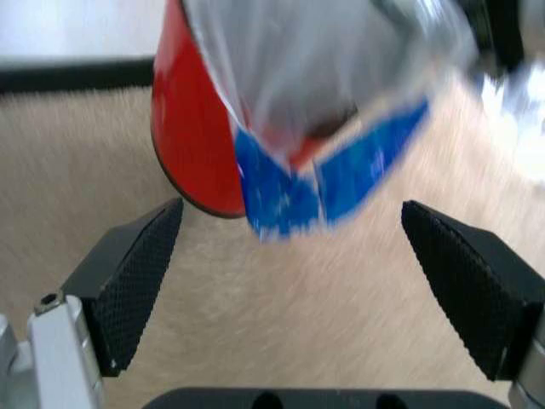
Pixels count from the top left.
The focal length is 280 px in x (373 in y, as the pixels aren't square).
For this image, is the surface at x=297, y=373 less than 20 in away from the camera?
Yes.
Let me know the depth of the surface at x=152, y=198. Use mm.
441 mm.
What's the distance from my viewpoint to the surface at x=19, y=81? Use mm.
448 mm.
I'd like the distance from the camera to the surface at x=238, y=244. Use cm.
44.6 cm.
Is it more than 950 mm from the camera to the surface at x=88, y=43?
No.
